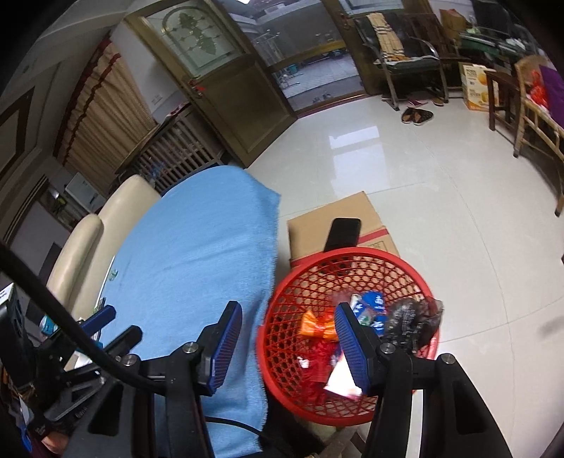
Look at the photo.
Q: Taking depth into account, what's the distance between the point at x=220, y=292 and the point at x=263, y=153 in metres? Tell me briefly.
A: Somewhere around 1.98 m.
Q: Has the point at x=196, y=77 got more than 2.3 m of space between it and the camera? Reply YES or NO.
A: NO
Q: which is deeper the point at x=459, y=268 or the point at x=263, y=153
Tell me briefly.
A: The point at x=263, y=153, it's more distant.
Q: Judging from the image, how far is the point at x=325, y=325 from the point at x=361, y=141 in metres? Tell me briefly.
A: I'd say 1.52 m.
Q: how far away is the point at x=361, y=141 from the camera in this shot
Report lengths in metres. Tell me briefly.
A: Its depth is about 1.41 m.
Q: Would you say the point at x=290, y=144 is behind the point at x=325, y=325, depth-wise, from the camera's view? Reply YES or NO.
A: YES
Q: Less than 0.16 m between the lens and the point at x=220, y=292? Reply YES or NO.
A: NO
